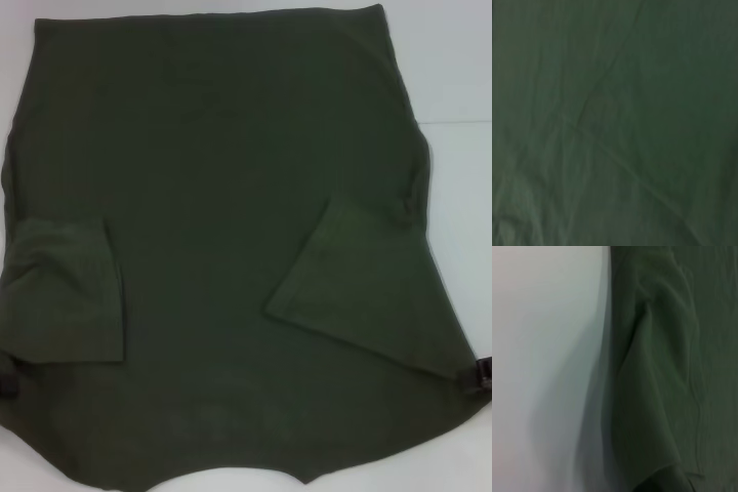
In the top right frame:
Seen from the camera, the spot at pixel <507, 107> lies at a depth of 40.8 centimeters.
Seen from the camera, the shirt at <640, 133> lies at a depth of 27.6 centimeters.
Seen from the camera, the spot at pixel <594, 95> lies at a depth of 31.8 centimeters.
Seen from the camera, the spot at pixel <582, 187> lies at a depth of 30.7 centimeters.
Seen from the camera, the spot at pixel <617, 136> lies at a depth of 29.0 centimeters.
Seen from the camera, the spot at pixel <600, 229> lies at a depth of 28.5 centimeters.
